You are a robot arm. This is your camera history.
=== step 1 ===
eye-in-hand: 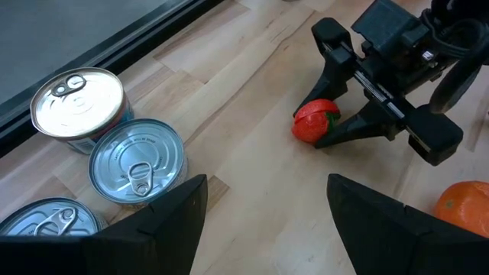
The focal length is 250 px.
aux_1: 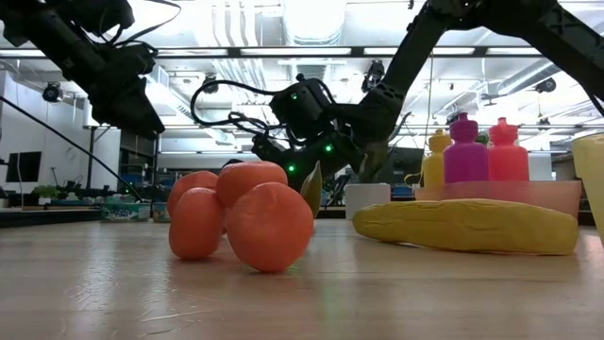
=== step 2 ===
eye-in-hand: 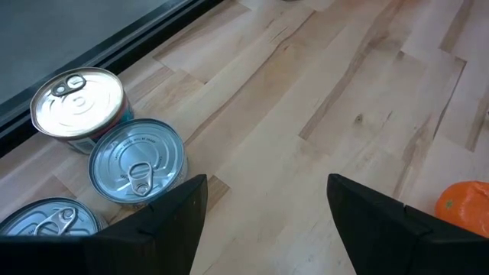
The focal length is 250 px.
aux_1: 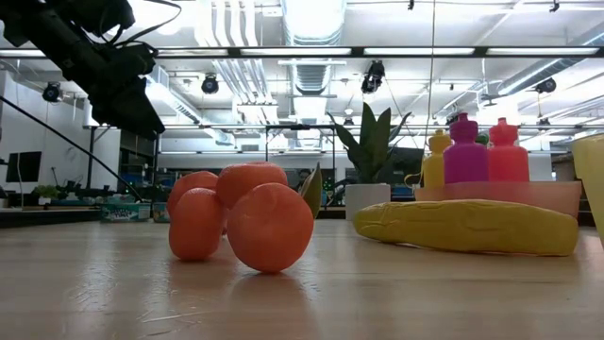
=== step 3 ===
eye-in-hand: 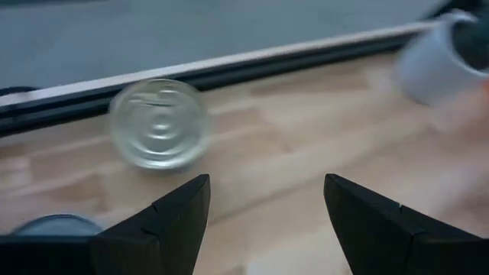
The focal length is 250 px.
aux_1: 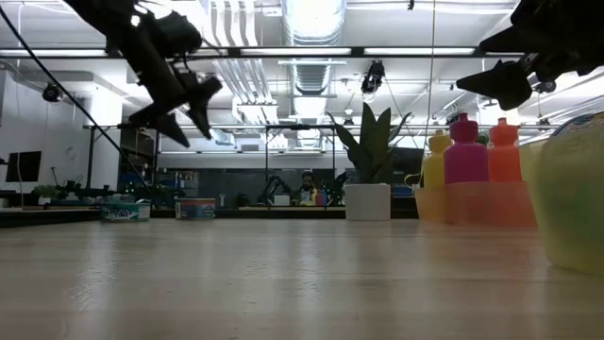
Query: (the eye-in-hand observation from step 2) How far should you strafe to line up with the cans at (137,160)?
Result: Left: 111 mm
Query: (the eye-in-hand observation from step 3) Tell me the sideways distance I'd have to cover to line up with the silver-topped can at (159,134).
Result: Left: 87 mm
